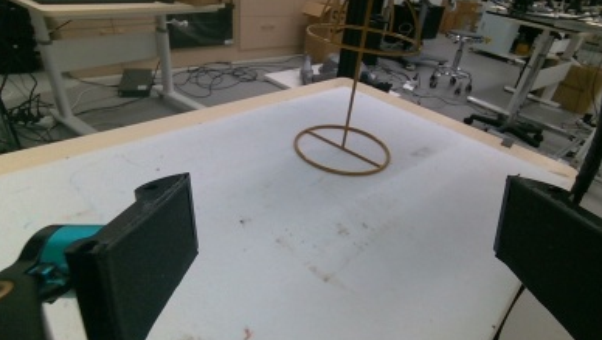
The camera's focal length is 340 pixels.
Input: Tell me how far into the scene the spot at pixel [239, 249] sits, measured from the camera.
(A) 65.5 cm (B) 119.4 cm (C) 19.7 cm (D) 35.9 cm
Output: D
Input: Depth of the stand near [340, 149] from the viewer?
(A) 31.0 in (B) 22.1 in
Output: B
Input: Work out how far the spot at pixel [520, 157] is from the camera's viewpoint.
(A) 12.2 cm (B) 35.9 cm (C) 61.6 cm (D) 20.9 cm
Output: C
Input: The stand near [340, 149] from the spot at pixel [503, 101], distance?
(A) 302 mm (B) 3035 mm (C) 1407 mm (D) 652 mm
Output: B
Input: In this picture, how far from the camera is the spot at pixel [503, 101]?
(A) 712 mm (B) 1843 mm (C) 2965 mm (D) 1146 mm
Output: C
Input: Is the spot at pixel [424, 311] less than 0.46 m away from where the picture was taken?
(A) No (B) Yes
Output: B
